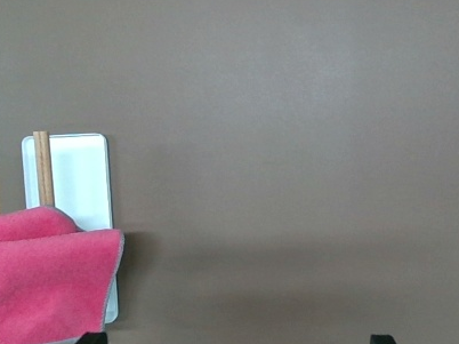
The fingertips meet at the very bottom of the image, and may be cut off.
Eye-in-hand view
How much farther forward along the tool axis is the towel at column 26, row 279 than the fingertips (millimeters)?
Approx. 264 millimeters.
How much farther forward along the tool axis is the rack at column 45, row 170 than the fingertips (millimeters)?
Approx. 297 millimeters.
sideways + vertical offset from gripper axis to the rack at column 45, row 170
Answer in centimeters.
22.3 centimeters to the left, 4.1 centimeters up.
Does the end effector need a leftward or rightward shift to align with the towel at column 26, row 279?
Left.
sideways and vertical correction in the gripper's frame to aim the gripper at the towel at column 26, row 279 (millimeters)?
230 millimeters to the left, 64 millimeters down.
